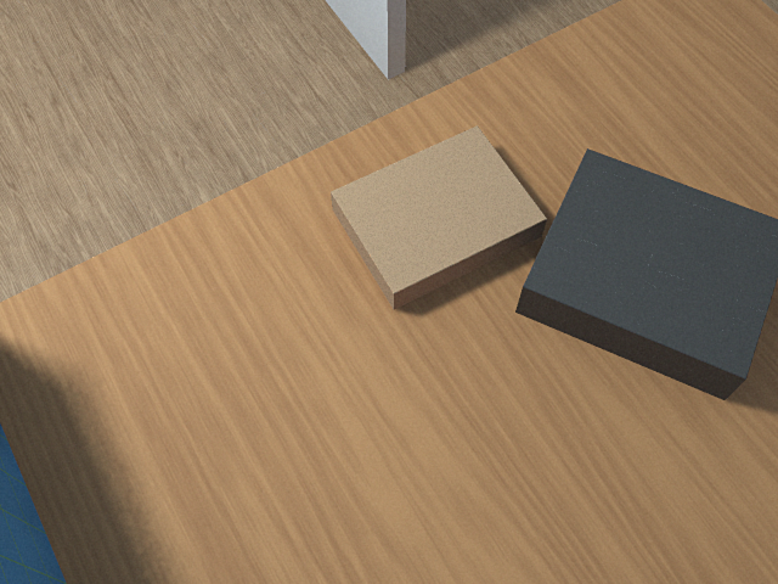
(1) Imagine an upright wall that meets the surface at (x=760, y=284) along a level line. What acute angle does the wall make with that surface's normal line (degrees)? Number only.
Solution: 0
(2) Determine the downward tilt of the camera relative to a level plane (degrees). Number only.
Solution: 63
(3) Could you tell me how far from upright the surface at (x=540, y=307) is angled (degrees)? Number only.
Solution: 0
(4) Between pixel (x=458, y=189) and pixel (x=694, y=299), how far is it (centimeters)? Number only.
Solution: 28
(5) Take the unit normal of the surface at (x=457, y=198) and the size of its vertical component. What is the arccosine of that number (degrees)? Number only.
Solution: 0
